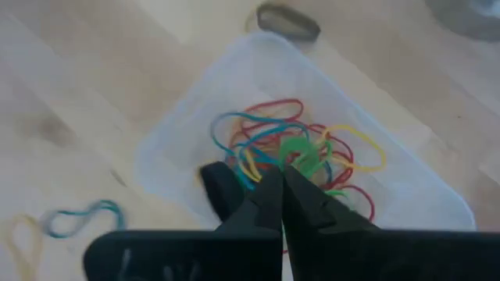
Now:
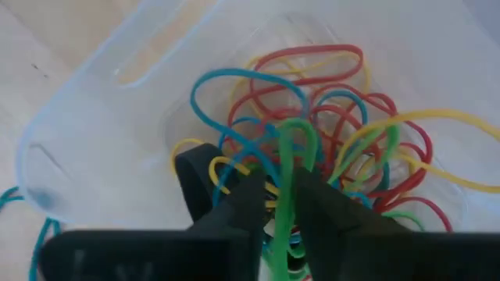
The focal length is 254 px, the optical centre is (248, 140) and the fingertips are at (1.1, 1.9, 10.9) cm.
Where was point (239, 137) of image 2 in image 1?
[237, 155]
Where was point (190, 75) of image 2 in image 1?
[209, 118]
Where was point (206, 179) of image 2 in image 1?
[223, 184]
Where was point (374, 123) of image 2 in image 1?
[316, 141]
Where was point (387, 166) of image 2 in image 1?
[329, 167]
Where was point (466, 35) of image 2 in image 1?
[360, 87]
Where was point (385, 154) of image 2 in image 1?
[326, 159]
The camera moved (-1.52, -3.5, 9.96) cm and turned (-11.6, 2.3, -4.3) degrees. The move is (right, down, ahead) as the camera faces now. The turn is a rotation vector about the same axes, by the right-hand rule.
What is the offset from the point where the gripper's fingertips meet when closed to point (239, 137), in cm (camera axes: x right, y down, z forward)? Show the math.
Match in image 1: (237, 155)
Lens distortion: small
Corrected for the turn = (237, 155) rotated by (11.6, -2.3, 4.3) degrees = (227, 102)
Shift in y = 102 − 137 = -35 px
Pixels from centre = 102 − 140 = -38 px
Depth = (focal length × move down − pixels from centre × move ahead) / shift = (254 × (-3.5) − (-38) × 9.96) / (-35) = (-889 − (-378.48)) / (-35) = -510.52 / (-35) = 14.6 cm
Right of the camera = (x − centre x) × depth / focal length = (239 − 248) × 14.6 / 254 = -0.5 cm
Down from the camera = (y − centre y) × depth / focal length = (137 − 140) × 14.6 / 254 = -0.2 cm
From the fingertips = (right, down, depth) − fingertips = (-0.5, -0.2, 14.6) − (1.1, 1.9, 10.9) = (-1.6, -2.1, 3.7) cm
Would the fingertips close on that exact spot? no
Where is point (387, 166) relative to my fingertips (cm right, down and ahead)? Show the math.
Match in image 1: (329, 167)
Lens distortion: small
Corrected for the turn = (329, 167) rotated by (11.6, -2.3, 4.3) degrees = (317, 121)
Shift in x = 317 − 387 = -70 px
Pixels from centre = 317 − 248 = 69 px
Depth = (focal length × move right − pixels from centre × move ahead) / shift = (254 × (-1.52) − 69 × 9.96) / (-70) = (-386.08 − 687.24) / (-70) = -1073.32 / (-70) = 15.3 cm
Right of the camera = (x − centre x) × depth / focal length = (387 − 248) × 15.3 / 254 = 8.4 cm
Down from the camera = (y − centre y) × depth / focal length = (166 − 140) × 15.3 / 254 = 1.6 cm
From the fingertips = (right, down, depth) − fingertips = (8.4, 1.6, 15.3) − (1.1, 1.9, 10.9) = (7.3, -0.3, 4.4) cm
Would the fingertips close on that exact spot? no
